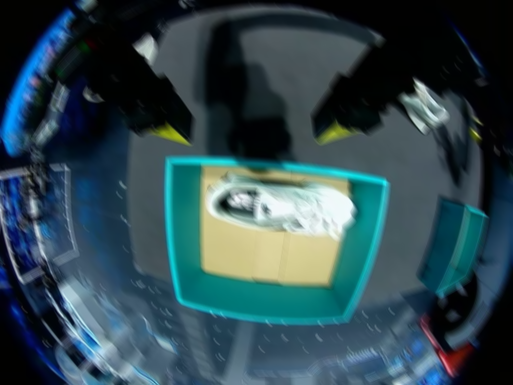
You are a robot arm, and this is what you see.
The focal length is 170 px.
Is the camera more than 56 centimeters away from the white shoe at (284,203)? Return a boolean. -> false
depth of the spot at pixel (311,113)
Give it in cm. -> around 34.0 centimeters
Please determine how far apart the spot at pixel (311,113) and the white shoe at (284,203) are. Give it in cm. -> around 23.0 centimeters
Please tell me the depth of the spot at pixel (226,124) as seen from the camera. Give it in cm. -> around 36.9 centimeters
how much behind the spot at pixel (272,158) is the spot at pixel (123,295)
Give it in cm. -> around 16.2 centimeters
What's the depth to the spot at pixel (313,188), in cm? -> around 30.0 centimeters
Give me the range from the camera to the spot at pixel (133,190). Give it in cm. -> around 43.1 centimeters
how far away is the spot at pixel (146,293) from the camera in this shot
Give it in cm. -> around 49.3 centimeters
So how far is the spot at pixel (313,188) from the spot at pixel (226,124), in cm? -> around 24.5 centimeters
